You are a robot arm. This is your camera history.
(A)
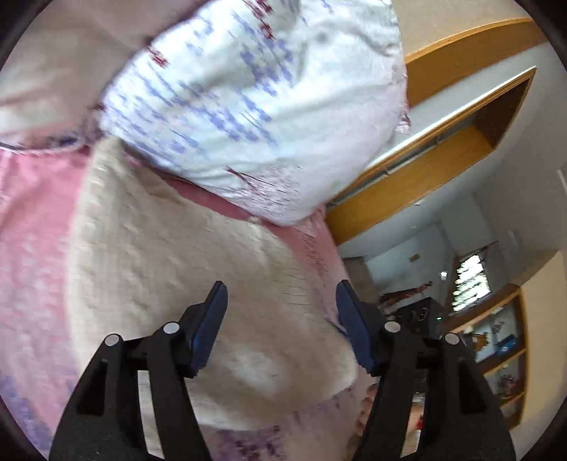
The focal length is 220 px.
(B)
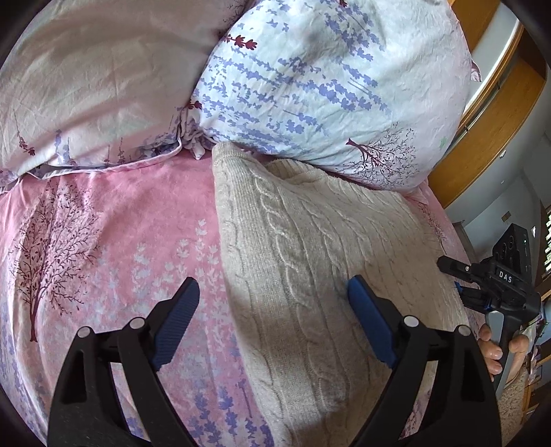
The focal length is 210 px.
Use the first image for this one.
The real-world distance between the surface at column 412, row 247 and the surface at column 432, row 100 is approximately 2.85 m.
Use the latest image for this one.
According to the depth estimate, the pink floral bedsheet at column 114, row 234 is 0.12 m from the camera.
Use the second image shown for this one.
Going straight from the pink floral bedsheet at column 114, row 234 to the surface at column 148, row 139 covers 0.08 m.
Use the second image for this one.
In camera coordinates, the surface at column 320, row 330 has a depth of 0.10 m.
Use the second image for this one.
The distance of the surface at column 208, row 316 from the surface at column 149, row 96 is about 0.16 m.
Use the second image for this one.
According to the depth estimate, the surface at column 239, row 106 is 0.15 m from the camera.
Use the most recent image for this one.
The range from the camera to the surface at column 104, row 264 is 0.11 m.
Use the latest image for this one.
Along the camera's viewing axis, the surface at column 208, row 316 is 0.12 m out.
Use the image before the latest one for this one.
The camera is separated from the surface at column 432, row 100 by 0.44 m.
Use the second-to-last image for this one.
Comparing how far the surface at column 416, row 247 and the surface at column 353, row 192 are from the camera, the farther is the surface at column 416, row 247.
